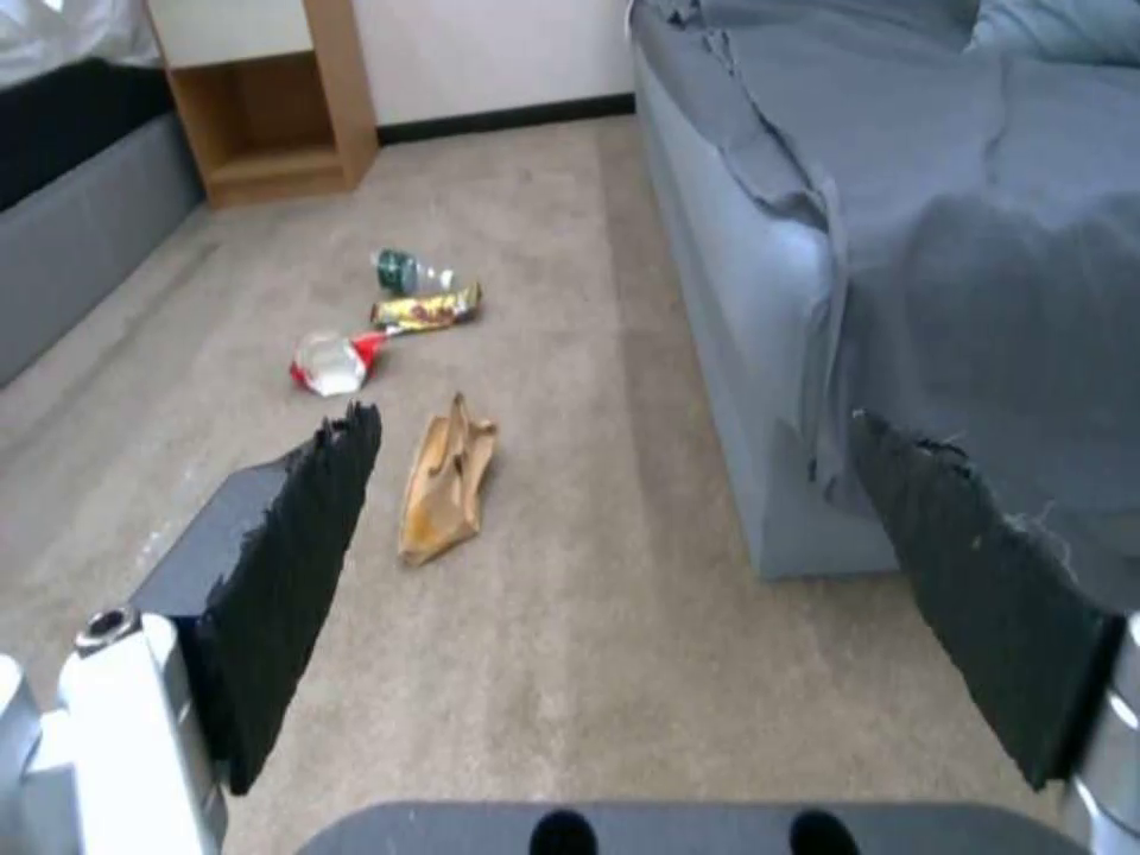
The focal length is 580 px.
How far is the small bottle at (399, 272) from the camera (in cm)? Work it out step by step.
Real size ≈ 14.6 cm
Opposite edges: (373, 262), (445, 290)
Apparent size = √((445 - 373)² + (290 - 262)²) = 77 px
Distance = focal length · real size / apparent size = 580 · 14.6 / 77 = 110.0 cm
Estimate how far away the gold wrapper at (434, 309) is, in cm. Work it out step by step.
Real size ≈ 19.9 cm
Opposite edges: (372, 322), (479, 301)
Apparent size = √((479 - 372)² + (322 - 301)²) = 109 px
Distance = focal length · real size / apparent size = 580 · 19.9 / 109 = 105.9 cm
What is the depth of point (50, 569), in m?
0.733
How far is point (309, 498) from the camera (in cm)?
9.2
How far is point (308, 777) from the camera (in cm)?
53.4
